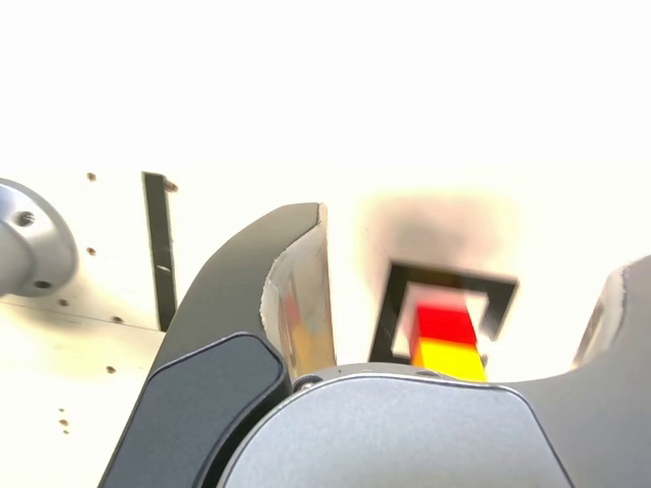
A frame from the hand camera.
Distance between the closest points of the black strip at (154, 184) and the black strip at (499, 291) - 17 cm
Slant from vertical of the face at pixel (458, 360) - 18°
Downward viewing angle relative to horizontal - 63°
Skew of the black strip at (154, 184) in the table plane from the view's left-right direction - 84°
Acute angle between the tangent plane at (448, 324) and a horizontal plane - 88°
